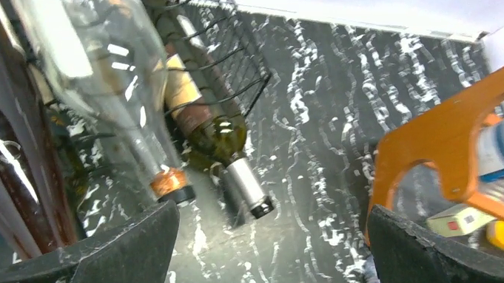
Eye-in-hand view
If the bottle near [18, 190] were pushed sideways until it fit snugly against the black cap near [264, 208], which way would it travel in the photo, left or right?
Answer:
right
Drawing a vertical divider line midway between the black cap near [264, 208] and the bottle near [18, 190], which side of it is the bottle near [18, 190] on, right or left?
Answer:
left
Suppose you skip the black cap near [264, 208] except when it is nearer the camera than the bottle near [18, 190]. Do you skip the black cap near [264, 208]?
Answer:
yes
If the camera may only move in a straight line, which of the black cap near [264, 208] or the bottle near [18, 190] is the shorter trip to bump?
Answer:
the bottle
